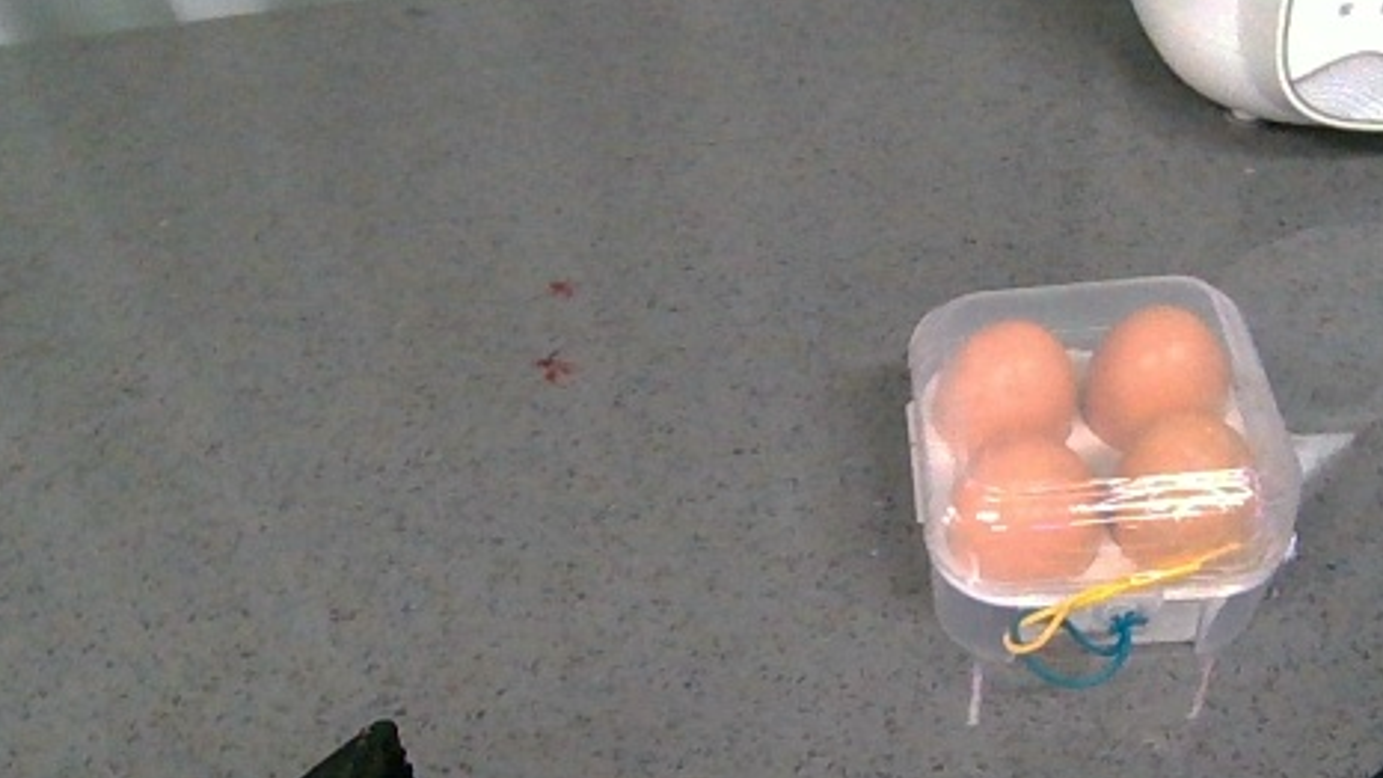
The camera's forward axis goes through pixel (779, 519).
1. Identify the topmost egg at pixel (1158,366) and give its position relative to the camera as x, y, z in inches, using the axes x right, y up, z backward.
(4.3, 1.7, -13.2)
